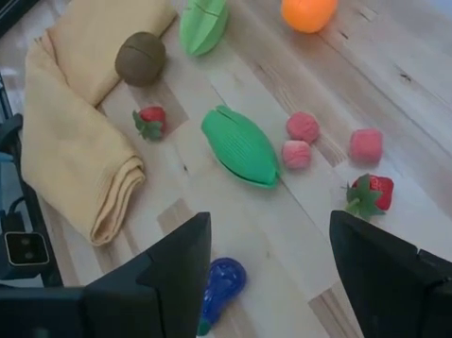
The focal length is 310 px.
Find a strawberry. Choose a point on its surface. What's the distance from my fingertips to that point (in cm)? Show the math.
Where the fingertips would meet: at (272, 222), depth ≈ 10.9 cm
Strawberry: at (149, 117), depth ≈ 33.7 cm
Forward = object depth − fingertip depth = 33.7 − 10.9 = 22.8 cm
Right of the fingertips ≈ -11.2 cm
Down from the fingertips ≈ -7.6 cm
Distance = √(forward² + right² + down²) = √(22.8² + (-11.2)² + (-7.6)²) = 26.5 cm
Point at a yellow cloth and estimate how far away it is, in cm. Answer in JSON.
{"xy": [80, 160], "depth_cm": 37.0}
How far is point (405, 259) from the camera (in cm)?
6.9
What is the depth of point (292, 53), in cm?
32.5
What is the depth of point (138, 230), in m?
0.334
